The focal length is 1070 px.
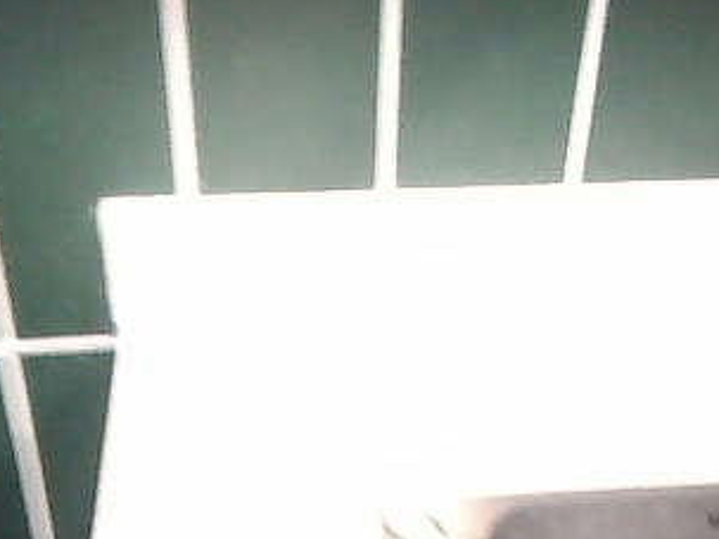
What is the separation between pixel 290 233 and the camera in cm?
42.6

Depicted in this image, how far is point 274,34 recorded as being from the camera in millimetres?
390

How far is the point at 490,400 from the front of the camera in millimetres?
406

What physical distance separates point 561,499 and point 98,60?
221mm

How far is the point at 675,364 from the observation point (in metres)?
0.428

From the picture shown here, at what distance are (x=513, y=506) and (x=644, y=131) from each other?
166mm

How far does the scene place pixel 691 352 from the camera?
43.5 centimetres

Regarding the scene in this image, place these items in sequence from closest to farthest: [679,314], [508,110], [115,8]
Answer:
[115,8] → [508,110] → [679,314]

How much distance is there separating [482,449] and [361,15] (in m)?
0.161

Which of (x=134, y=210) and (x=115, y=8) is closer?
(x=115, y=8)

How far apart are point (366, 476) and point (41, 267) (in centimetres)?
15.8

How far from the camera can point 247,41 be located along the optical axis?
39.0 cm

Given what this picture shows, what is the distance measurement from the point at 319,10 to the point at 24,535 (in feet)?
0.902

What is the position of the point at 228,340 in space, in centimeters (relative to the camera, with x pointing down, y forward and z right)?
(2.9, 43.5, -5.2)

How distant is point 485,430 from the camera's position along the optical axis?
0.390 metres

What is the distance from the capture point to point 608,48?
405 mm

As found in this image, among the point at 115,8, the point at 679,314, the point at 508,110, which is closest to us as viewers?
the point at 115,8

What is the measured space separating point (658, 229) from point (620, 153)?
1.46 inches

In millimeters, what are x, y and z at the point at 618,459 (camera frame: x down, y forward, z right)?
(68, 378, 92)

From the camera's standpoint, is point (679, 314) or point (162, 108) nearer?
point (162, 108)

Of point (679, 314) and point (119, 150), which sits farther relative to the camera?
point (679, 314)

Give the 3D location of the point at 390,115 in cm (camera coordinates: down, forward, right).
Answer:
(-5.8, 41.1, 1.2)

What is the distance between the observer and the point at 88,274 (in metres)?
0.432
